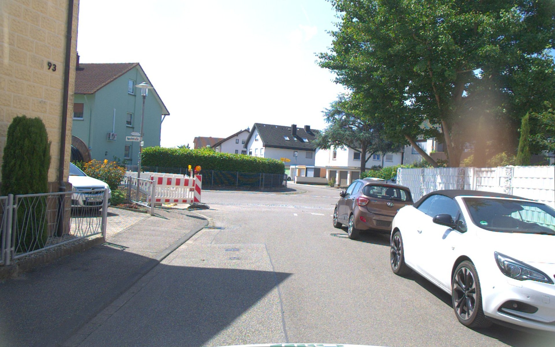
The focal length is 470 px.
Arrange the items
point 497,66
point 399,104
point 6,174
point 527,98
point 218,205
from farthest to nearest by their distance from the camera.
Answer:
point 218,205 → point 399,104 → point 497,66 → point 527,98 → point 6,174

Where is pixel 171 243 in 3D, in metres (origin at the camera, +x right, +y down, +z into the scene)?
(-2.26, 1.41, 9.51)

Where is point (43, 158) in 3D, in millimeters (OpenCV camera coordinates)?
(-3664, -183, 7169)

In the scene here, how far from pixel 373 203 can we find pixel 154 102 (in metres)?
36.6

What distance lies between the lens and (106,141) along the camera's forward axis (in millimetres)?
37942

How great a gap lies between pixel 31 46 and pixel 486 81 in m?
14.1

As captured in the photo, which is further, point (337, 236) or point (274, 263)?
point (337, 236)

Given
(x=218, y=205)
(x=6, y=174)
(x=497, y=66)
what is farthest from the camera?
(x=218, y=205)

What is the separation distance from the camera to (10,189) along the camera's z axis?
7050mm

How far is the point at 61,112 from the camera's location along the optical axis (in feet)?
28.5

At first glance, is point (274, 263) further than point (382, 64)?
No

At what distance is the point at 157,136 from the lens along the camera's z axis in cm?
4535

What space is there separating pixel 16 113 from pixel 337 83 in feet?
39.6

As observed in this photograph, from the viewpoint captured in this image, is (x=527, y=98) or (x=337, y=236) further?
(x=527, y=98)

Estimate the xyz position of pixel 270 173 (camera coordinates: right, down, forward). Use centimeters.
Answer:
(-93, 21, 3840)

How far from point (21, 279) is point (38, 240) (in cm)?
162

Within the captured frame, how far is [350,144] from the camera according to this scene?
207 feet

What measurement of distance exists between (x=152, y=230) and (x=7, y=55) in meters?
4.81

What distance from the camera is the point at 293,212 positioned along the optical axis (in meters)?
18.4

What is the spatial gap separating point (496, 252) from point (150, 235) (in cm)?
738

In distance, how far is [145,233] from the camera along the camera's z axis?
33.9ft

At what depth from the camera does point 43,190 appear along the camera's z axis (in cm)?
722

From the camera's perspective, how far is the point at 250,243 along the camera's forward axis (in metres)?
10.1
